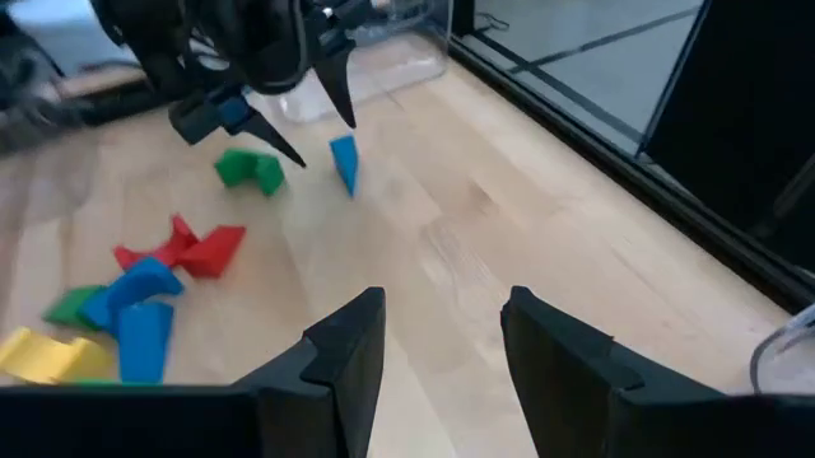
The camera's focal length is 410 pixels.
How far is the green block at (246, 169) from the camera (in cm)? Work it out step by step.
Real size ≈ 6.9 cm
Endpoints: (216, 163), (284, 177)
Apparent size = √((284 - 216)² + (177 - 163)²) = 69 px
Depth = focal length × real size / apparent size = 410 × 6.9 / 69 = 41.0 cm
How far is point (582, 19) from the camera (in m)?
2.511
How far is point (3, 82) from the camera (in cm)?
47.7
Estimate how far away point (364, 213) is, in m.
0.390
